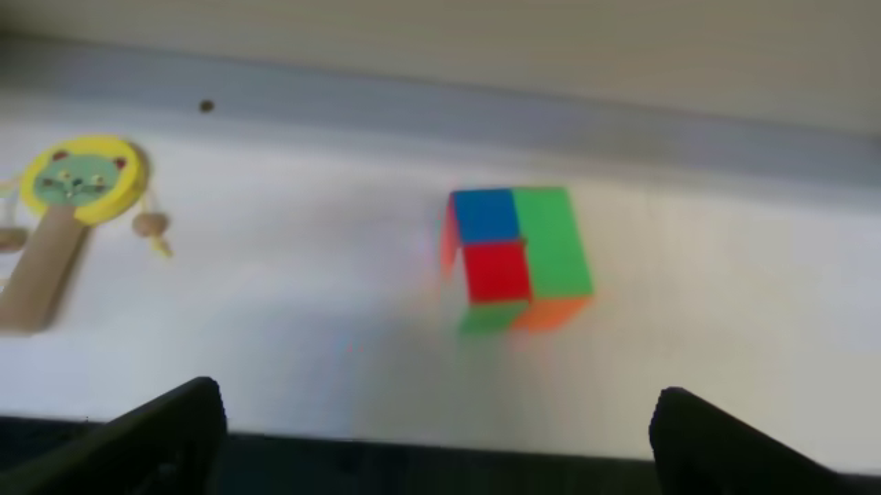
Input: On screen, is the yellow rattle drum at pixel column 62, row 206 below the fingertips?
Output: no
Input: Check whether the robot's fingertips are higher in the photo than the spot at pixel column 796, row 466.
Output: yes
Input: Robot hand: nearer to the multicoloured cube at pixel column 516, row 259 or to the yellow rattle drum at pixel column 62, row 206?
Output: multicoloured cube
